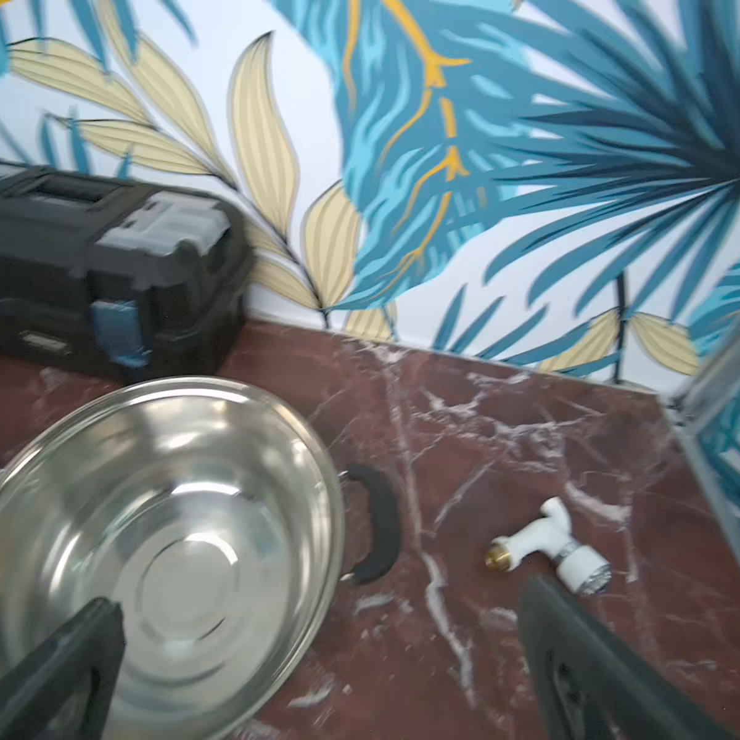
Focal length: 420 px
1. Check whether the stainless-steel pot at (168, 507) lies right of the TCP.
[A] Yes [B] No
B
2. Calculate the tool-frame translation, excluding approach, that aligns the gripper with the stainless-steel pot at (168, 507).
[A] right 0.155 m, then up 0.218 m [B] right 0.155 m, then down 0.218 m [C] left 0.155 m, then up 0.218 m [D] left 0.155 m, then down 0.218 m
D
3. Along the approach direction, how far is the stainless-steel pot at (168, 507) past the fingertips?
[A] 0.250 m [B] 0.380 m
A
